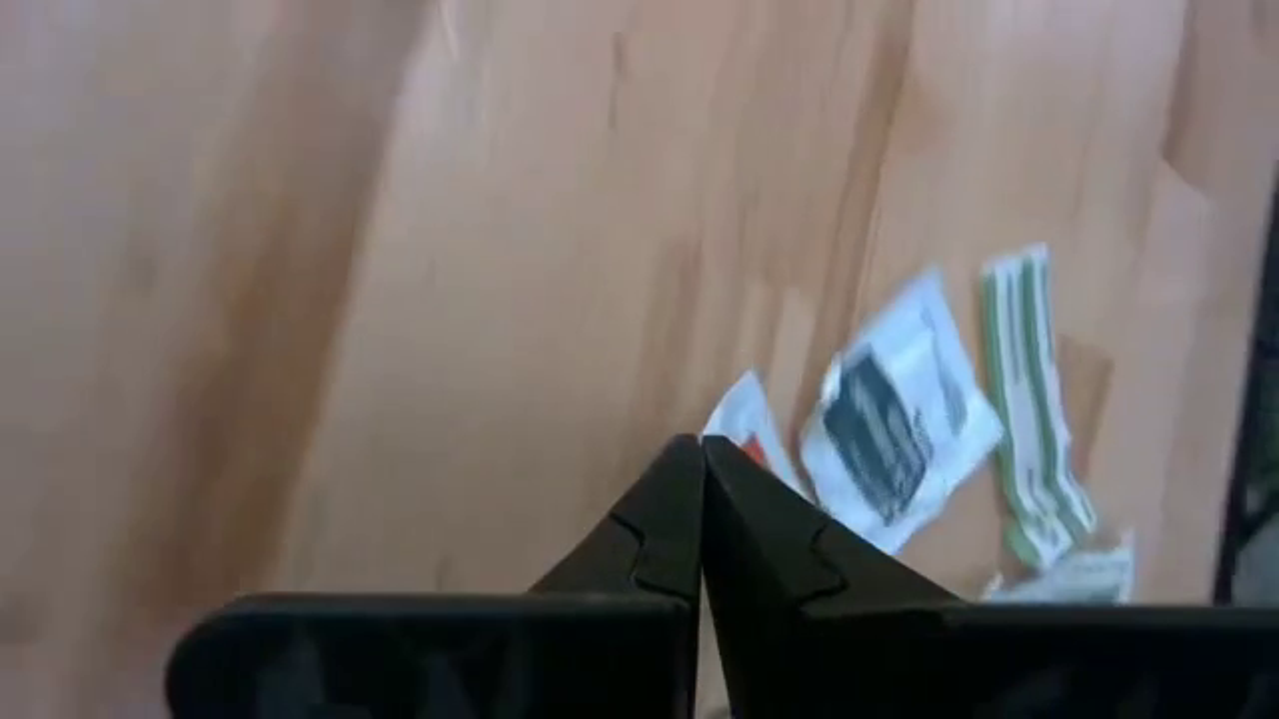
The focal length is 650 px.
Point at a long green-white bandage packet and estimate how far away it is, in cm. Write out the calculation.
Location: (1054, 516)
Edge pixels: (1020, 252), (1054, 559)
Size in pixels = √((1054 - 1020)² + (559 - 252)²) = 309 px
Real size ≈ 8.8 cm
Depth = focal length × real size / size in pixels = 650 × 8.8 / 309 = 18.5 cm
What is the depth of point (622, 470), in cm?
11.3
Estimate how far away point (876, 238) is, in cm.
14.4
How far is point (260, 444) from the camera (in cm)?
8.5
